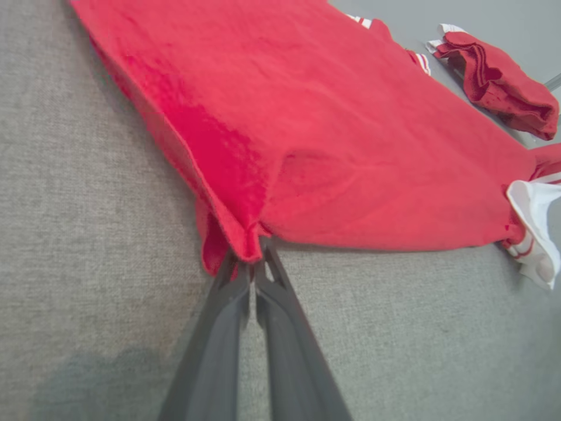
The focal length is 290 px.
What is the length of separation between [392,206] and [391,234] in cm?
1.6

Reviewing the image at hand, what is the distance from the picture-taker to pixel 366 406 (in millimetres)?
130

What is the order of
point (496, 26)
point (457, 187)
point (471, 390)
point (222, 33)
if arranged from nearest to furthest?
1. point (222, 33)
2. point (471, 390)
3. point (457, 187)
4. point (496, 26)

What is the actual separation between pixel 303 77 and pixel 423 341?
16.1 cm

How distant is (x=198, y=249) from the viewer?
11.5 cm

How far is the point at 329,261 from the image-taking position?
147 mm

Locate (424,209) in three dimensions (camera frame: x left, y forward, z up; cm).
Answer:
(-8.8, 18.2, 0.1)

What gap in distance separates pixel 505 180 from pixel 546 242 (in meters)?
0.059

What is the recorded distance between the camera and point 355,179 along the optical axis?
0.147 metres

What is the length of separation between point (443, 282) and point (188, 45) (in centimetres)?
20.1

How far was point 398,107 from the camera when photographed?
201 millimetres

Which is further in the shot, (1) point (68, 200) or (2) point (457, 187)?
(2) point (457, 187)

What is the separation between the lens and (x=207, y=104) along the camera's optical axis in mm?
118

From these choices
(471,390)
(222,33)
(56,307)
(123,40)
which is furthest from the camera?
(471,390)

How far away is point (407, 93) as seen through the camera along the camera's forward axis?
0.688ft

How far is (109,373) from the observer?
0.279ft

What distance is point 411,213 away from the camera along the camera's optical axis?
0.174m

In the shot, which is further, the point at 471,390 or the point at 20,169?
the point at 471,390

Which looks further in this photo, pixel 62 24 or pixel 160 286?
pixel 62 24

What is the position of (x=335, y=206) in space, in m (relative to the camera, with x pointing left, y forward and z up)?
(-0.026, 0.140, 0.002)

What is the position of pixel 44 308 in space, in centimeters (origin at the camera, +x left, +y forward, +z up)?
(7.5, 8.2, -3.1)

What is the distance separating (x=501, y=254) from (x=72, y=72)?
310 mm

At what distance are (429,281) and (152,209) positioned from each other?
16.6 cm
